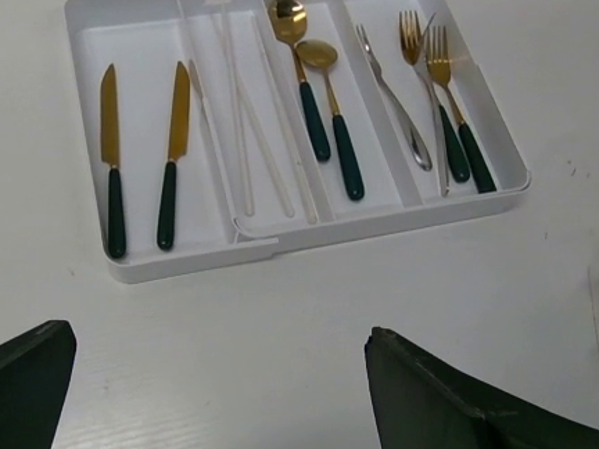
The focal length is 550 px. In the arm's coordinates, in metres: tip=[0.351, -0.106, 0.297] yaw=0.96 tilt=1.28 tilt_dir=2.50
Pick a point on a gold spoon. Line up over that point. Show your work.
Gold spoon: at (314, 51)
Where the gripper would land: (191, 440)
Error right in the image ≈ 0.104 m
Error up in the image ≈ 0.359 m
Image right, in the arm's axes = (cos(yaw), sin(yaw)) = (cos(0.96), sin(0.96)) = (0.574, 0.819)
Image up, in the arm's axes = (-sin(yaw), cos(yaw)) = (-0.819, 0.574)
Move = error right × image right + error up × image up = 0.104 × (0.574, 0.819) + 0.359 × (-0.819, 0.574) = (-0.234, 0.291) m
Goal = tip + move = (0.351, -0.106) + (-0.234, 0.291) = (0.117, 0.185) m
Length of the move = √((-0.234)² + 0.291²) = 0.373 m
Lined up before moving (within 0.02 m)? 0.373 ≥ 0.02, so no
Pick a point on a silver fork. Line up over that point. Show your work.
Silver fork: at (415, 142)
Where the gripper would land: (191, 440)
Error right in the image ≈ 0.196 m
Error up in the image ≈ 0.267 m
Image right, in the arm's axes = (cos(yaw), sin(yaw)) = (cos(0.96), sin(0.96)) = (0.574, 0.819)
Image up, in the arm's axes = (-sin(yaw), cos(yaw)) = (-0.819, 0.574)
Move = error right × image right + error up × image up = 0.196 × (0.574, 0.819) + 0.267 × (-0.819, 0.574) = (-0.106, 0.314) m
Goal = tip + move = (0.351, -0.106) + (-0.106, 0.314) = (0.245, 0.208) m
Length of the move = √((-0.106)² + 0.314²) = 0.331 m
Lined up before moving (within 0.02 m)? 0.331 ≥ 0.02, so no
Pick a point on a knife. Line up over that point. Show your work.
Knife: at (117, 239)
Where the gripper would land: (191, 440)
Error right in the image ≈ -0.067 m
Error up in the image ≈ 0.156 m
Image right, in the arm's axes = (cos(yaw), sin(yaw)) = (cos(0.96), sin(0.96)) = (0.574, 0.819)
Image up, in the arm's axes = (-sin(yaw), cos(yaw)) = (-0.819, 0.574)
Move = error right × image right + error up × image up = -0.067 × (0.574, 0.819) + 0.156 × (-0.819, 0.574) = (-0.166, 0.035) m
Goal = tip + move = (0.351, -0.106) + (-0.166, 0.035) = (0.185, -0.071) m
Length of the move = √((-0.166)² + 0.035²) = 0.170 m
Lined up before moving (within 0.02 m)? 0.170 ≥ 0.02, so no
